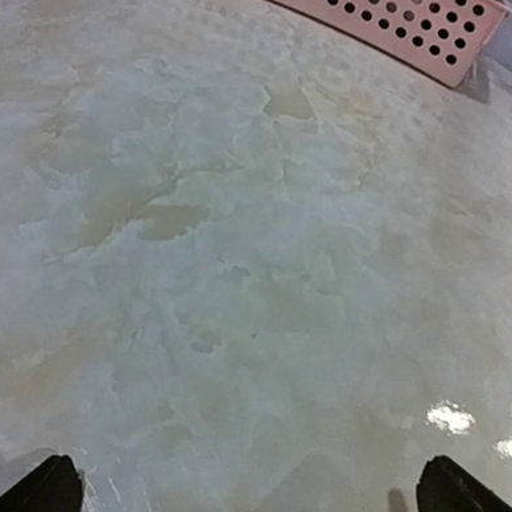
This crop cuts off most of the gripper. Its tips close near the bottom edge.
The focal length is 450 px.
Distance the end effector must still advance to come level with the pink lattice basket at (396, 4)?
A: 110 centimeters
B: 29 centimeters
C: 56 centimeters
B
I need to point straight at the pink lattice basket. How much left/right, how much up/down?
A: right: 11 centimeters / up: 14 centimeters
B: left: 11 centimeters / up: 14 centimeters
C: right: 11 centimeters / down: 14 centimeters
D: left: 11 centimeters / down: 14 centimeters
A
